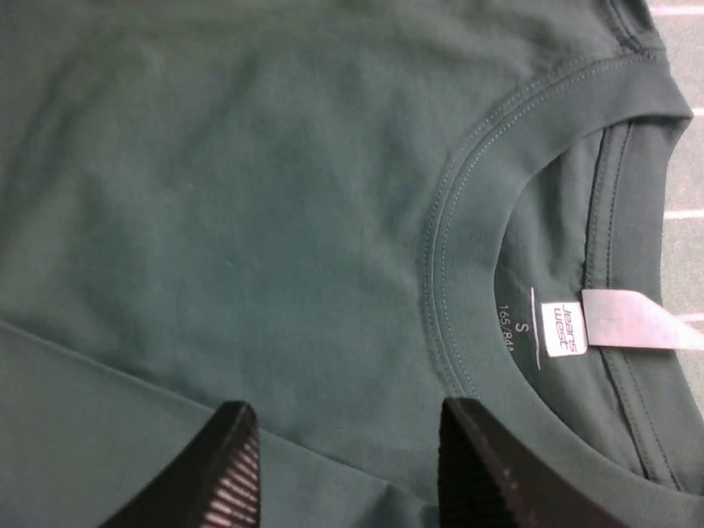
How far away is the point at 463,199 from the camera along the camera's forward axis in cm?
25.6

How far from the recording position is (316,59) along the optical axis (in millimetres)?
255

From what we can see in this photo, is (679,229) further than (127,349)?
Yes

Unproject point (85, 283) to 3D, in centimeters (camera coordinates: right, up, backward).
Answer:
(-9.7, -0.7, -23.9)

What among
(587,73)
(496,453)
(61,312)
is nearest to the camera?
(496,453)

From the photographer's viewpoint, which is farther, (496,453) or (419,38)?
(419,38)

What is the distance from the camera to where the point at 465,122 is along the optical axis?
0.849 ft

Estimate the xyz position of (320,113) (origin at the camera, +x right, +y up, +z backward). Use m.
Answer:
(-0.012, 0.057, -0.253)

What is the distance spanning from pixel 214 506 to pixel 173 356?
6.57 inches

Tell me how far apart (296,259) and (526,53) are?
0.121m

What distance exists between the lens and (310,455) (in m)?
0.243

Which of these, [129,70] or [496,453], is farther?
[129,70]

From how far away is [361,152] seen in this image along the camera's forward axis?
254 mm

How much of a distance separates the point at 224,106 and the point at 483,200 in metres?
0.104

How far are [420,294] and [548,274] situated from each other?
4.9cm

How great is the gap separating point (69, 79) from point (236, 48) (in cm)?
6.2

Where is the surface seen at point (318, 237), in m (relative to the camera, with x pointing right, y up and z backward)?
(-0.013, 0.010, -0.250)

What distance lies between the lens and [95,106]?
0.244 metres

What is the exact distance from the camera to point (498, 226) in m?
0.255

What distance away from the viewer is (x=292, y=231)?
0.816 ft

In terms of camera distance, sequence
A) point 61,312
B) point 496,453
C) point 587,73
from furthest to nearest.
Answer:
point 587,73
point 61,312
point 496,453

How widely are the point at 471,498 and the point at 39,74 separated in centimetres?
22.2

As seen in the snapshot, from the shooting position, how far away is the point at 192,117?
0.248 m
